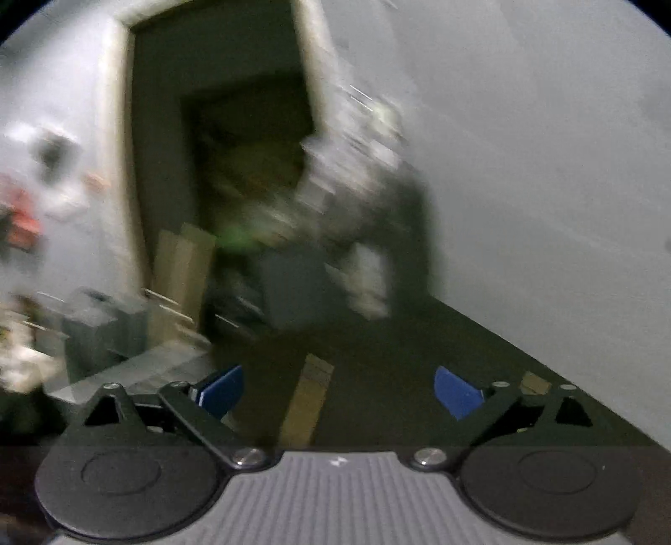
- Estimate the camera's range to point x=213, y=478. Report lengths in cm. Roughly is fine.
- I'd say 5cm.
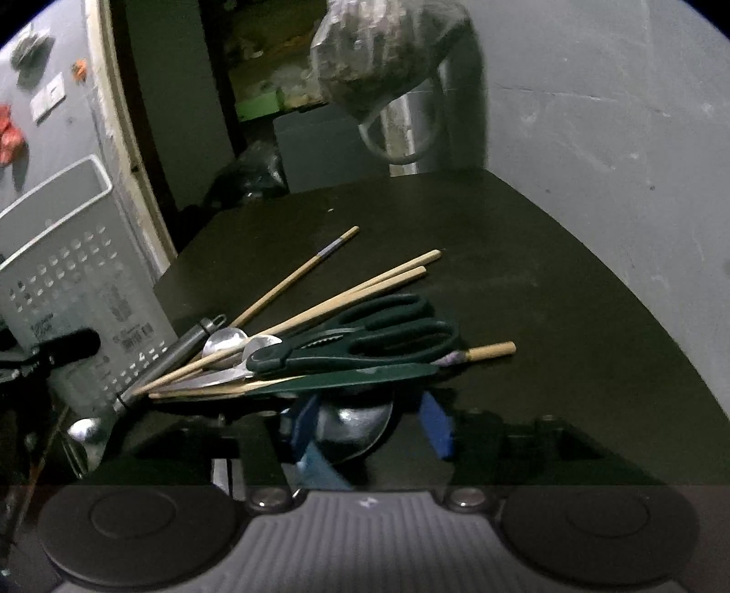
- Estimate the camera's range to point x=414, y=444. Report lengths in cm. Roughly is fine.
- I'd say 16cm.
